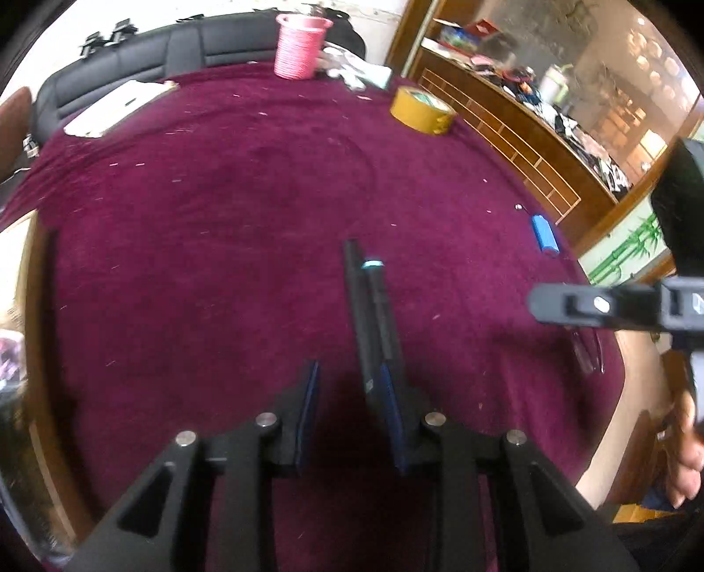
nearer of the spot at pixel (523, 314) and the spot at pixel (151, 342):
the spot at pixel (151, 342)
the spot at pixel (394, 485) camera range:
14.2 cm
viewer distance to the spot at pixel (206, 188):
21.5 cm
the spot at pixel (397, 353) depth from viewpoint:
17.2 cm
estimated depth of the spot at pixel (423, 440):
7.2 cm
